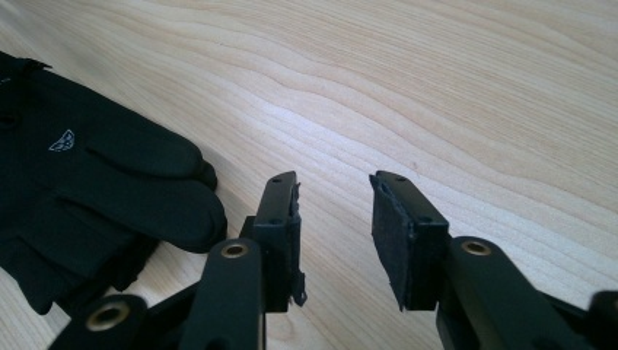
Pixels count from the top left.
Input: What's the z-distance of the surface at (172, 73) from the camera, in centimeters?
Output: Maybe 22.6 cm.
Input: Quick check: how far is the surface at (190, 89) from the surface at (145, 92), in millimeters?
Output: Best guess: 34 mm.
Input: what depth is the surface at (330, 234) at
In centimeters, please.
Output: It's 15.7 cm away.
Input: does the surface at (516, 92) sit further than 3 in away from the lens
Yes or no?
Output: Yes
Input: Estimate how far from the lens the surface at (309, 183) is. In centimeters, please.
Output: 17.1 cm, roughly.
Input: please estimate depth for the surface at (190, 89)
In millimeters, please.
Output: Maybe 216 mm.
